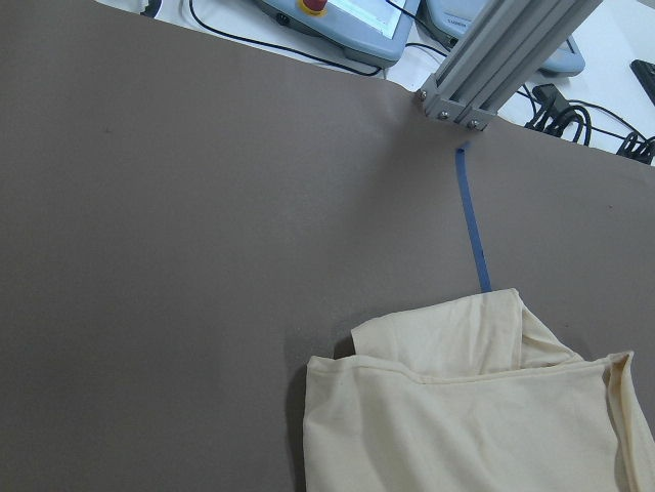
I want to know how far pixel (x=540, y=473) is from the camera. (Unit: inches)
11.7
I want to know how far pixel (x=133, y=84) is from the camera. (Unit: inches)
12.9
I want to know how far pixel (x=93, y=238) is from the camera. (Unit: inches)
10.5
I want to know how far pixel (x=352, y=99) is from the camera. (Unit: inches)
16.0
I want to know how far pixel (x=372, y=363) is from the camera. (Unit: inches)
10.5
